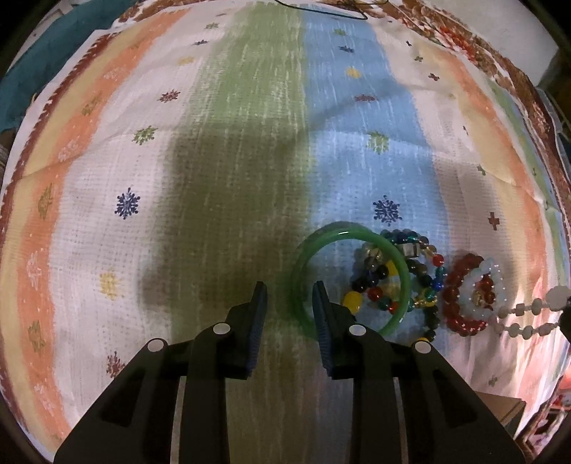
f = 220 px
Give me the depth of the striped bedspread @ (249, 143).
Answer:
approx. 5.8 in
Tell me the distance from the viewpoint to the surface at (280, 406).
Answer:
approx. 3.9 in
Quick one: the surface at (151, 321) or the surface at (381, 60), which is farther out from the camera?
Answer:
the surface at (381, 60)
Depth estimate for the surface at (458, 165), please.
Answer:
approx. 6.4 in
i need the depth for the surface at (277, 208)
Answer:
approx. 5.3 in
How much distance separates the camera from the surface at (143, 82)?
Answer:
approx. 6.2 in
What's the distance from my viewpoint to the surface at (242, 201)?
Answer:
approx. 5.3 in
